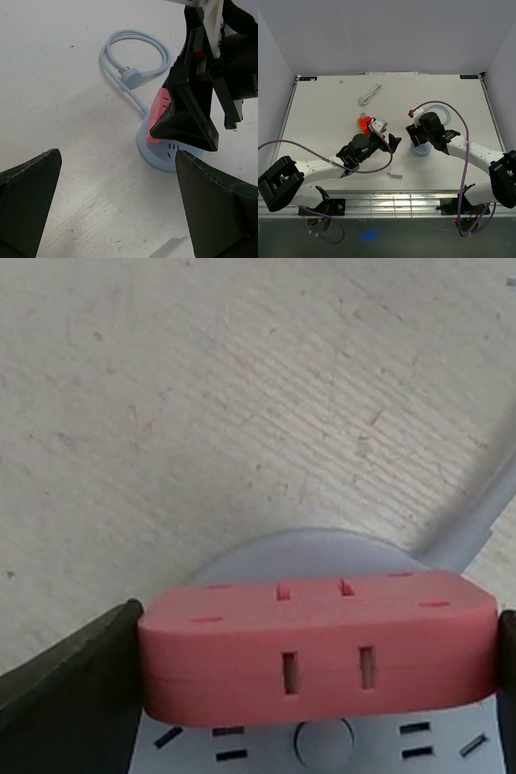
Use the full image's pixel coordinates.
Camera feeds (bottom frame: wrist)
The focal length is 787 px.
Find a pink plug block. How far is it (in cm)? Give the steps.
Pixel: (315, 644)
Edges: (142, 661), (497, 637)
Apparent size = sqrt((497 - 142)**2 + (661 - 637)**2) = 356 px
Real size ~ 6.0 cm
Depth = focal length * real size / apparent size = 787 * 6.0 / 356 = 13.3 cm
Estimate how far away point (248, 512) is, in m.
0.215
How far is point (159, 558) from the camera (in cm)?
21.3
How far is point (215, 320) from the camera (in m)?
0.210
